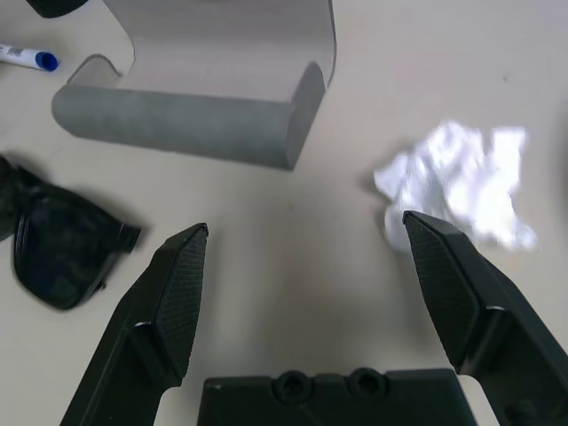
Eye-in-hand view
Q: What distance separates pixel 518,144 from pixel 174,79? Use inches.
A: 7.9 in
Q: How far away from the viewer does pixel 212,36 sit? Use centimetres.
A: 22.1 cm
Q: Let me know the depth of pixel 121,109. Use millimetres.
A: 185 mm
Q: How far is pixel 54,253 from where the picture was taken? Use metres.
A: 0.156 m
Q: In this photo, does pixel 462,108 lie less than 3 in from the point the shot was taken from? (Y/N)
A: N
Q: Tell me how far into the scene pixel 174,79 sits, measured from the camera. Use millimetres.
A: 231 mm
